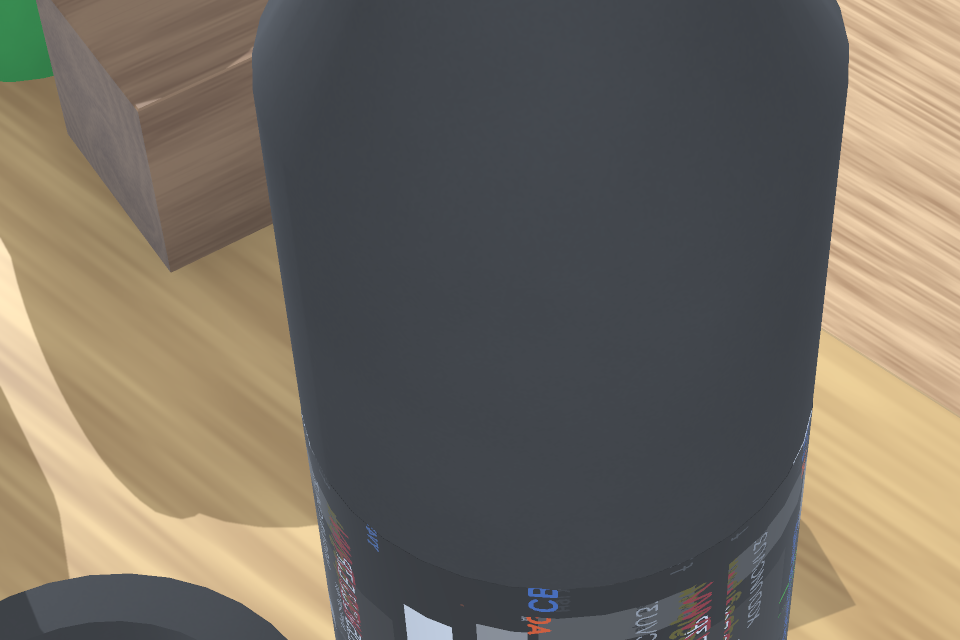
For this image, determine the depth of the cube at column 166, row 114. [cm] Answer: 60.5 centimeters.
Which is nearer in depth, pixel column 237, row 127 or pixel column 712, row 623? Answer: Pixel column 712, row 623.
How much more remote from the camera is pixel column 864, row 255 than pixel column 252, row 11 (cm)? Answer: 107.0 centimeters.
Say the depth of pixel column 721, row 53. [cm] Answer: 33.1 centimeters.
